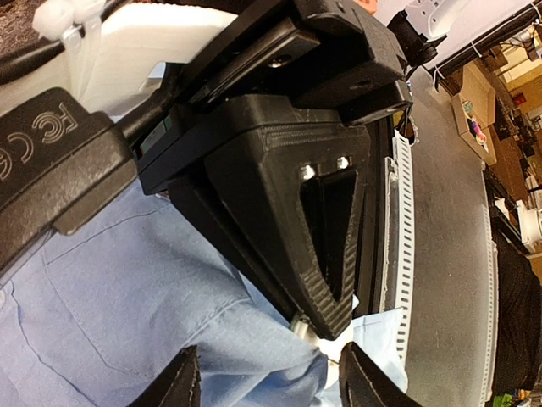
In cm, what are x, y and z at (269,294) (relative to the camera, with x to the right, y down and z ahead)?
(0.2, 3.1, 9.8)

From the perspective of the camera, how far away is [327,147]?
89mm

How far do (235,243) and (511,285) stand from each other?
91.9 centimetres

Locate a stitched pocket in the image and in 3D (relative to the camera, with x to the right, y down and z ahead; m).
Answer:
[111,289], at (-0.066, 0.036, 0.110)

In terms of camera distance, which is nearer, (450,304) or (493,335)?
(450,304)

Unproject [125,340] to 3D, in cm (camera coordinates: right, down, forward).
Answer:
(-5.5, 5.4, 9.8)

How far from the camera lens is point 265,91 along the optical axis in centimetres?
8.1

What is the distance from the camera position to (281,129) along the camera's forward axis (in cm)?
7.4

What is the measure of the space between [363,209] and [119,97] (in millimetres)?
325

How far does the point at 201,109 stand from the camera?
0.083 metres

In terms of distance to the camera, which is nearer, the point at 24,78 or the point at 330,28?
the point at 24,78

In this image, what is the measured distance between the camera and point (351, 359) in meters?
0.080

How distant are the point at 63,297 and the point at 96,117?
113 mm

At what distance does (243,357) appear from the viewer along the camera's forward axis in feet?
0.286

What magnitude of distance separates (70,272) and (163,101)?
102 millimetres

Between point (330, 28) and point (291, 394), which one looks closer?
point (330, 28)

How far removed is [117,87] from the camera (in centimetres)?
6.4

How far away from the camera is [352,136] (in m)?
0.102
